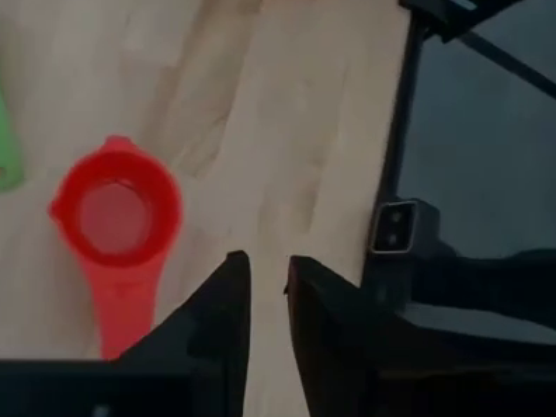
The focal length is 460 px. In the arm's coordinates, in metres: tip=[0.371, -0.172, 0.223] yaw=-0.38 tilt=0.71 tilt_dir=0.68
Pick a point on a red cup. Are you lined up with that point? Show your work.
Red cup: pixel (117, 202)
Going straight down, the gripper lands at: (132, 304)
Error right in the image ≈ -0.009 m
Error up in the image ≈ 0.069 m
Image right, in the arm's axes = (cos(yaw), sin(yaw)) = (cos(-0.38), sin(-0.38)) = (0.929, -0.371)
Image up, in the arm's axes = (-sin(yaw), cos(yaw)) = (0.371, 0.929)
Move = error right × image right + error up × image up = -0.009 × (0.929, -0.371) + 0.069 × (0.371, 0.929) = (0.017, 0.067) m
Target = tip + move = (0.371, -0.172) + (0.017, 0.067) = (0.388, -0.105) m
Distance to move = √(0.017² + 0.067²) = 0.069 m
Lined up (within 0.02 m)? 0.069 ≥ 0.02, so no
